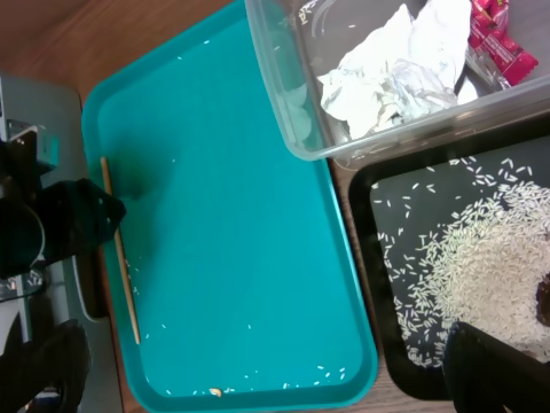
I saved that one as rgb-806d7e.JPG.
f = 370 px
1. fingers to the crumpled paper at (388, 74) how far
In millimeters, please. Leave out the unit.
256
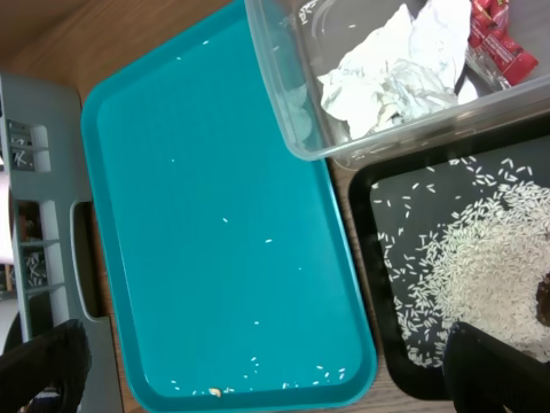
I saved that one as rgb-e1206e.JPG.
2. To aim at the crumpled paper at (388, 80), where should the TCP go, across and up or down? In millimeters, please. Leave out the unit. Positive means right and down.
(96, -39)
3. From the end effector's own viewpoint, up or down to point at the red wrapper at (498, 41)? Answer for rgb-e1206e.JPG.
up
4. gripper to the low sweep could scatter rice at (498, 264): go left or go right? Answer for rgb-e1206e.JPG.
right
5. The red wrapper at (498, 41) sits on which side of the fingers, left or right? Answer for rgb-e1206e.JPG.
right
